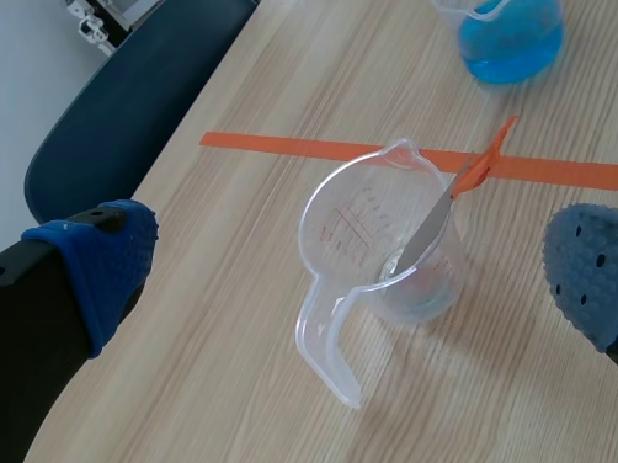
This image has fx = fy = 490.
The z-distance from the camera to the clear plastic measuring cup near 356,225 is 33.1 cm.
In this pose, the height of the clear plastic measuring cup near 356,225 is 8.8 cm.
